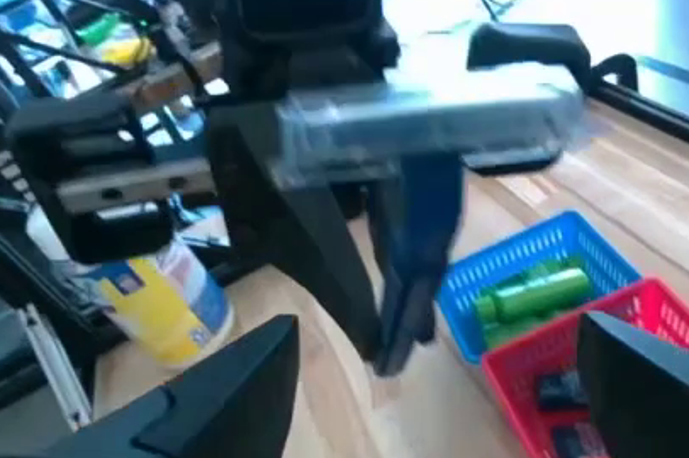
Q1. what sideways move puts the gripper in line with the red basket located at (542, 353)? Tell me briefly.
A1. Estimate: 4.0 in right.

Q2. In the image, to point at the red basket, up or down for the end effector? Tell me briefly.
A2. Looks like down.

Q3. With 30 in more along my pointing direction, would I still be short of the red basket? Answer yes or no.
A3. No.

